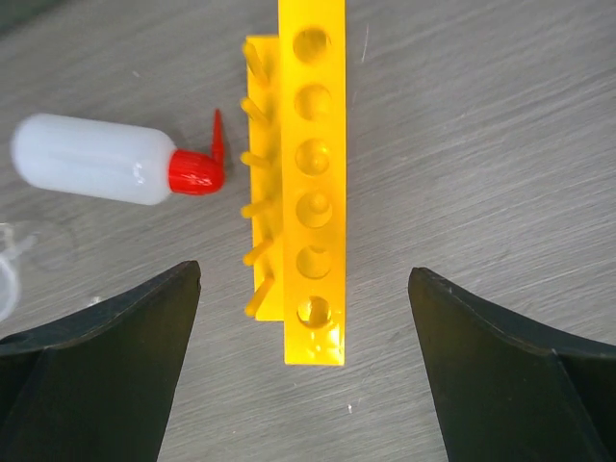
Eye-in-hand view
- Suppose the image were accidentally flipped top-to-bottom. On which side of centre would the red nozzle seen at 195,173 then be, left or right?
a. right
b. left
- b
- If the image is split into two equal columns numbered 0 and 1 from the right, which holds the red nozzle, column 1 or column 0?
a. column 1
b. column 0
- a
- If the right half of the photo were blacked out, could you still see the squeeze bottle seen at 67,154?
a. no
b. yes
- b
